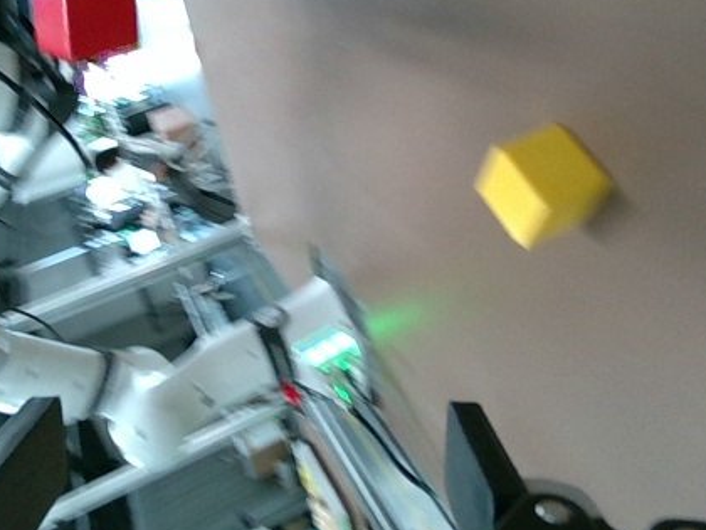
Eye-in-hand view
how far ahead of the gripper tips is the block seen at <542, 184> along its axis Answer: 213 mm
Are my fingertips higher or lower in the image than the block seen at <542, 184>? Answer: lower
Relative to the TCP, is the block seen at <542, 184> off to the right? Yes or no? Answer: yes
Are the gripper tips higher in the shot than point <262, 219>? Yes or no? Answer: no
